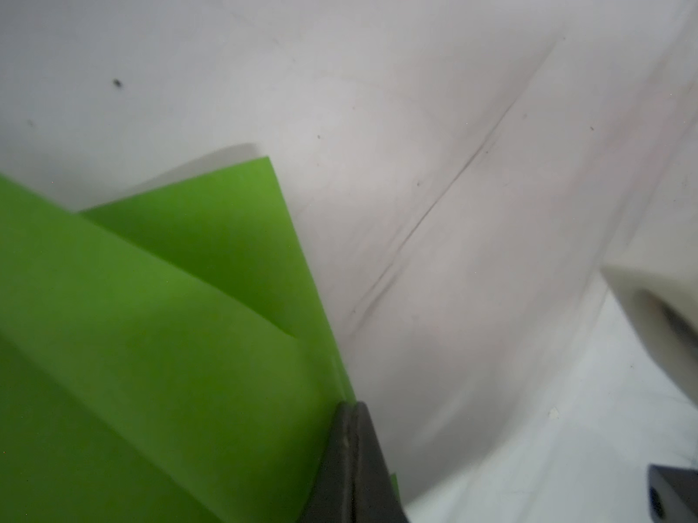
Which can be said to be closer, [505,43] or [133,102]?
[133,102]

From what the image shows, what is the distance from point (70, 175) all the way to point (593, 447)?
0.268 m

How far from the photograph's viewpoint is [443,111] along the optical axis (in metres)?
0.107

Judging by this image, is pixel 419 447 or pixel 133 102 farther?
pixel 419 447

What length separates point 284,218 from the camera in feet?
0.269

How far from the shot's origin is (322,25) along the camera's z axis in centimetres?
8.4

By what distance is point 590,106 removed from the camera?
0.506 ft

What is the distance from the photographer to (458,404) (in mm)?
124

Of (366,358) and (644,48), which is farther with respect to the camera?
(644,48)

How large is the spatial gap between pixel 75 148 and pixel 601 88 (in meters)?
0.231

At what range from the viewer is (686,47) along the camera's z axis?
20.9 cm

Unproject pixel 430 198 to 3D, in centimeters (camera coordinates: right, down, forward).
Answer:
(3.0, -2.2, 10.7)

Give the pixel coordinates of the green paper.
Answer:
(118,339)

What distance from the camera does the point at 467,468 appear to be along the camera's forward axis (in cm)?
12.9

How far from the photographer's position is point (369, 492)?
0.062 meters

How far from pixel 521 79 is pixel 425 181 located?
0.234ft

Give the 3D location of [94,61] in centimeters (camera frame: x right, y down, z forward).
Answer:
(-5.5, -4.0, 6.3)

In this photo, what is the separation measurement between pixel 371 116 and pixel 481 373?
0.358ft
